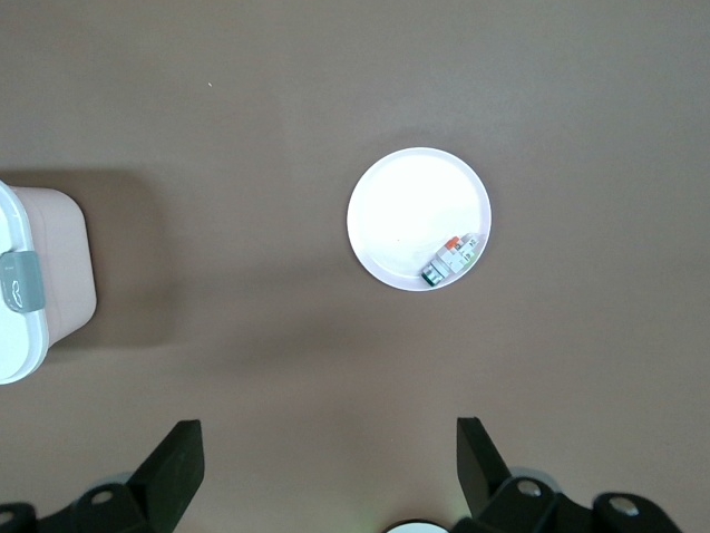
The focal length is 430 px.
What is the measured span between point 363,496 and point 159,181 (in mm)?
547

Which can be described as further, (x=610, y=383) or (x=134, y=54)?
(x=610, y=383)

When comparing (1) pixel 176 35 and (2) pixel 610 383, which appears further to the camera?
(2) pixel 610 383

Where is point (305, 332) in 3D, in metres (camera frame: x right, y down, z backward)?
(-0.069, 0.094, -0.609)

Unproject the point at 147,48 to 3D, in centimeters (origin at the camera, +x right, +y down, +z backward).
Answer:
(-26.5, -27.9, -55.0)

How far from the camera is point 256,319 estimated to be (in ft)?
2.000

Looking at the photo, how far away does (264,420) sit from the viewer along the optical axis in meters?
0.638

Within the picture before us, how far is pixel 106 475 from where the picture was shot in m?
0.670

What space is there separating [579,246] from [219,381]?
537 mm

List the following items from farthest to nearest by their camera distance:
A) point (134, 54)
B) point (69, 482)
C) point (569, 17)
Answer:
point (69, 482)
point (134, 54)
point (569, 17)

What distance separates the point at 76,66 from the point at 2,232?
9.97 inches

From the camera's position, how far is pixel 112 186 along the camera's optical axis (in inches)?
23.06

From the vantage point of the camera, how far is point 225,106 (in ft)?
1.833

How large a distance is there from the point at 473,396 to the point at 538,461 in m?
0.144

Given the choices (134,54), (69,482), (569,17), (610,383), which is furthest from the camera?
(69,482)

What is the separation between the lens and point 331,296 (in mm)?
598

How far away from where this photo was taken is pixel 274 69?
0.547m

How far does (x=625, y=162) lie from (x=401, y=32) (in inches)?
12.91

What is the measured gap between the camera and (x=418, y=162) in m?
0.555

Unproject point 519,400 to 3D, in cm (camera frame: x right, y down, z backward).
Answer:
(23.6, 19.2, -61.2)

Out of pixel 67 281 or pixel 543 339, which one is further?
pixel 543 339

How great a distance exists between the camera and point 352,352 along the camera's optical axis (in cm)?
61.1

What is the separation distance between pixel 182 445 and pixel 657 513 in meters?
0.125
